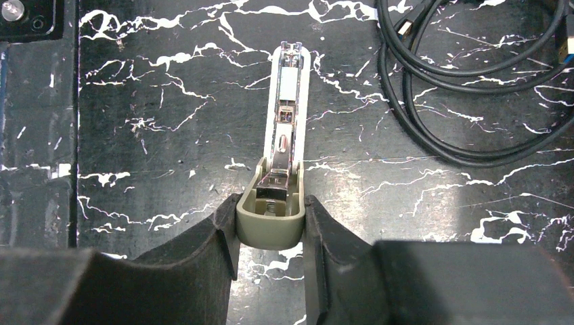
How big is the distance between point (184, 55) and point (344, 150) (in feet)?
0.503

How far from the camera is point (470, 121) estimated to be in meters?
0.226

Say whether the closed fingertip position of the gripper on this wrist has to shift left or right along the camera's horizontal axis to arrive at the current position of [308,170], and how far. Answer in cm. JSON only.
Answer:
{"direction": "right", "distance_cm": 2.4}

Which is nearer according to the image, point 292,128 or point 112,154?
point 292,128

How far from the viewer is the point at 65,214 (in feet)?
0.783

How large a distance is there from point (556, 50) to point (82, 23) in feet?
1.277

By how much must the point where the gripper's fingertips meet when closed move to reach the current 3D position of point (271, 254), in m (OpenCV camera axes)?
(-0.005, 0.050, 0.076)

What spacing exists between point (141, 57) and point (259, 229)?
20.9 centimetres

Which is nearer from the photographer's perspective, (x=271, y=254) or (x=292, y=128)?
(x=292, y=128)

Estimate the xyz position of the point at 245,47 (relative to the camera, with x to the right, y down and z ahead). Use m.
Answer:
(-0.035, -0.098, 0.241)

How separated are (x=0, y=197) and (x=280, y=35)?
0.269m

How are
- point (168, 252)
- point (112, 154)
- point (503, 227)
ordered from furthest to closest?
1. point (112, 154)
2. point (503, 227)
3. point (168, 252)

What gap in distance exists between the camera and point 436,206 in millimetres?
221

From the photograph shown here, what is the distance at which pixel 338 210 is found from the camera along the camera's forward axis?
0.739ft

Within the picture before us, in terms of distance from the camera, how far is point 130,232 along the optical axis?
23.3 centimetres

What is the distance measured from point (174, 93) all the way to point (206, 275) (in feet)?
0.679

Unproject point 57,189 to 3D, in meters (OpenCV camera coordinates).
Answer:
(-0.191, 0.020, 0.241)

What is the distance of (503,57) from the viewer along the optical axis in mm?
228

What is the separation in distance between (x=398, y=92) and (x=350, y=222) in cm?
10.9

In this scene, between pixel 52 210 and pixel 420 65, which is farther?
pixel 52 210

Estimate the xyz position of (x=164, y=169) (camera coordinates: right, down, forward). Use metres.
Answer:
(-0.099, 0.003, 0.236)

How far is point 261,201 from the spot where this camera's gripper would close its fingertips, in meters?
0.016

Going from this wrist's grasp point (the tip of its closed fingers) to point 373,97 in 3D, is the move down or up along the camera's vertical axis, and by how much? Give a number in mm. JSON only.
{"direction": "up", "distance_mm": 71}

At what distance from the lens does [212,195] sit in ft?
0.760

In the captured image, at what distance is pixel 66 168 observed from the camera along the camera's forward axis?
24.2cm

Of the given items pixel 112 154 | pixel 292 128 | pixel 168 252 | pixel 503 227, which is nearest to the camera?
pixel 168 252

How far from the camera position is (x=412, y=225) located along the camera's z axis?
0.221 metres
